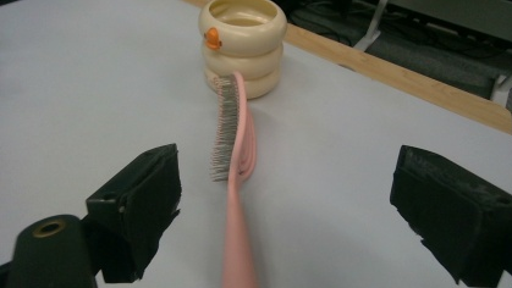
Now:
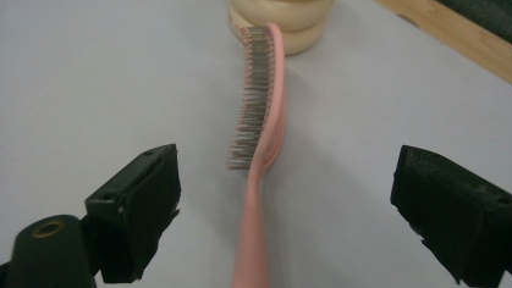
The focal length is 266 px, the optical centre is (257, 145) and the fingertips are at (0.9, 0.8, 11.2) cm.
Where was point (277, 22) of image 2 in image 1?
[240, 71]
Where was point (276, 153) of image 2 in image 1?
[251, 168]
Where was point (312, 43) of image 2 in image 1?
[271, 88]
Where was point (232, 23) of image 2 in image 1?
[208, 79]
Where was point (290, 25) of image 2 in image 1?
[251, 74]
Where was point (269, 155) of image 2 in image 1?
[245, 168]
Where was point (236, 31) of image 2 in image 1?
[211, 84]
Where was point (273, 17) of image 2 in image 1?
[236, 69]
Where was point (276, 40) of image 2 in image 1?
[239, 81]
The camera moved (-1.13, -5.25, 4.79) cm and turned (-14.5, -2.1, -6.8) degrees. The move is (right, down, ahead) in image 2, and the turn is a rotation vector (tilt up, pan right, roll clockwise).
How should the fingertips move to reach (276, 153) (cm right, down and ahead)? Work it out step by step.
Match in image 1: (251, 168)
Lens distortion: small
With the camera's turn undone = (251, 168) rotated by (14.5, 2.1, 6.8) degrees = (262, 100)
Parallax in y = 100 - 153 = -53 px
Pixels from centre = 100 - 145 = -45 px
Depth = (focal length × move down - pixels from centre × move ahead) / parallax = (266 × (-5.25) - (-45) × 4.79) / (-53) = (-1396.5 - (-215.55)) / (-53) = -1180.95 / (-53) = 22.3 cm
Right of the camera = (x - centre x) × depth / focal length = (276 - 257) × 22.3 / 266 = 1.6 cm
Down from the camera = (y - centre y) × depth / focal length = (153 - 145) × 22.3 / 266 = 0.7 cm
From the fingertips = (right, down, depth) - fingertips = (1.6, 0.7, 22.3) - (0.9, 0.8, 11.2) = (0.7, -0.1, 11.1) cm
Between the fingers? no
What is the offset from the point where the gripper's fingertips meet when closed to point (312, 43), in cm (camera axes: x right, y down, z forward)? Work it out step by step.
Match in image 1: (271, 88)
Lens distortion: small
With the camera's turn undone = (271, 88) rotated by (14.5, 2.1, 6.8) degrees = (294, 15)
Parallax in y = 15 - 43 = -28 px
Pixels from centre = 15 - 145 = -130 px
Depth = (focal length × move down - pixels from centre × move ahead) / parallax = (266 × (-5.25) - (-130) × 4.79) / (-28) = (-1396.5 - (-622.7)) / (-28) = -773.8 / (-28) = 27.6 cm
Right of the camera = (x - centre x) × depth / focal length = (312 - 257) × 27.6 / 266 = 5.7 cm
Down from the camera = (y - centre y) × depth / focal length = (43 - 145) × 27.6 / 266 = -10.6 cm
From the fingertips = (right, down, depth) - fingertips = (5.7, -10.6, 27.6) - (0.9, 0.8, 11.2) = (4.8, -11.4, 16.4) cm
Between the fingers? no
